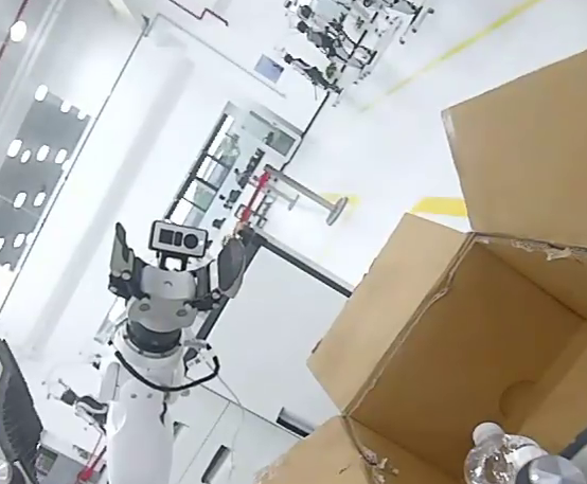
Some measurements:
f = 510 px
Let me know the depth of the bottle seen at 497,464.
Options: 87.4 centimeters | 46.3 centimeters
46.3 centimeters
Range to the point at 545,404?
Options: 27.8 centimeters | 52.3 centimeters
52.3 centimeters
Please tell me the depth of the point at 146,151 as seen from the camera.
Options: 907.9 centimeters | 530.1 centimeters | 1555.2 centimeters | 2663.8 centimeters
530.1 centimeters
